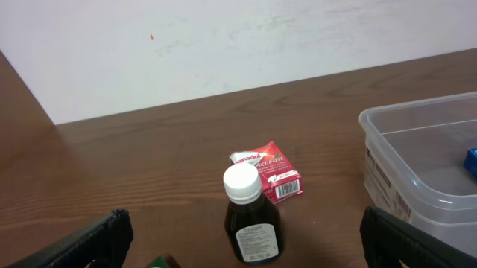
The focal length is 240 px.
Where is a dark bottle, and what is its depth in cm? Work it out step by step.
Position in the image: (252, 218)
Opposite edges: (226, 216), (277, 210)
Span in the image = √((277 - 226)² + (216 - 210)²) = 51 px
Physical span ≈ 4.7 cm
Depth = focal length · physical span / span in the image = 240 · 4.7 / 51 = 22.1 cm
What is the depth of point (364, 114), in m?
0.25
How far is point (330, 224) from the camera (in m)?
0.27
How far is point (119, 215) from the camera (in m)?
0.09
